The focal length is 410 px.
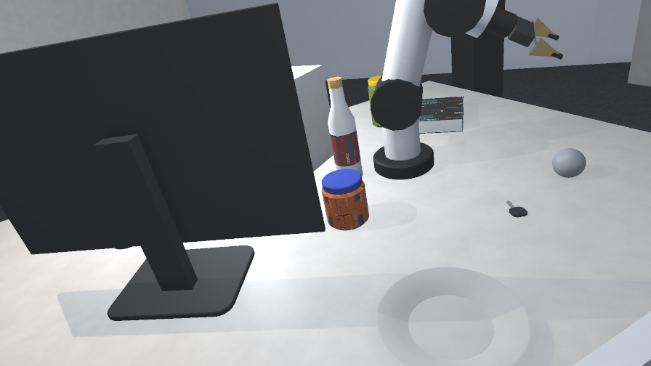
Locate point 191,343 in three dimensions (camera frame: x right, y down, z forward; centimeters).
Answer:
(-19.4, 23.2, 59.5)

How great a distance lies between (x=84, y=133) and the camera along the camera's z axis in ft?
1.944

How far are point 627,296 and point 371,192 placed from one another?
1.547ft

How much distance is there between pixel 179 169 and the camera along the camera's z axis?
1.984ft

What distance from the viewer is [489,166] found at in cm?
89.3

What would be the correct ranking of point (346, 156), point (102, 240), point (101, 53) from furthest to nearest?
point (346, 156)
point (102, 240)
point (101, 53)

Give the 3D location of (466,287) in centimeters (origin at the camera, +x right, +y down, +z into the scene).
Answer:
(20.0, 14.8, 58.4)

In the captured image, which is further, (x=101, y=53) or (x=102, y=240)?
(x=102, y=240)

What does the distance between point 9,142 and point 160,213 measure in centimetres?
24.8

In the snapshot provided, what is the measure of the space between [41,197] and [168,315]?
0.913ft

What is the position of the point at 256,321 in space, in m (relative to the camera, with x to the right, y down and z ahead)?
(-0.103, 0.205, 0.611)

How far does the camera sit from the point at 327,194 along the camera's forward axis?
0.750 metres

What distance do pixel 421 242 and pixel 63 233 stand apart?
1.986 feet

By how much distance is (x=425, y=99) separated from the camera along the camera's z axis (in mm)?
1237

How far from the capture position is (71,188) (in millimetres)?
644

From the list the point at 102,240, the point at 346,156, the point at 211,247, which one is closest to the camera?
the point at 102,240

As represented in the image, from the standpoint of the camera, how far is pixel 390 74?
83.3 centimetres

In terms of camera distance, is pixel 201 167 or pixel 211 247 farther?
pixel 211 247

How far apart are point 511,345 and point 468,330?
0.054 m

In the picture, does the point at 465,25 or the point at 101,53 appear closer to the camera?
the point at 101,53

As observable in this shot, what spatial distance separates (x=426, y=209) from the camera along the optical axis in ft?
2.595

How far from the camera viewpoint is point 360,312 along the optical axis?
0.591 m

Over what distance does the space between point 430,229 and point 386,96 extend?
0.282m
